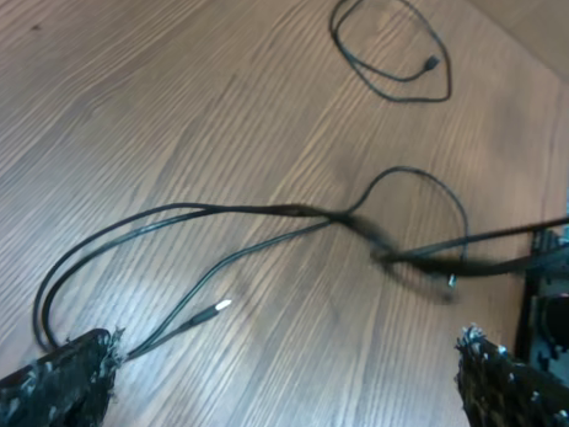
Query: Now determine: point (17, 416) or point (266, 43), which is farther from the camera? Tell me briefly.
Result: Point (266, 43), it's more distant.
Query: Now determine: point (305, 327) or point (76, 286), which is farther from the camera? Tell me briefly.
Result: Point (305, 327), it's more distant.
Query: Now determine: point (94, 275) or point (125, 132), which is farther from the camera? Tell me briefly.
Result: Point (125, 132), it's more distant.
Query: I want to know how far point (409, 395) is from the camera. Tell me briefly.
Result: I'd say 43.0 cm.
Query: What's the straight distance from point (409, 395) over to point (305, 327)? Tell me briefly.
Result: Best guess: 14.1 cm.
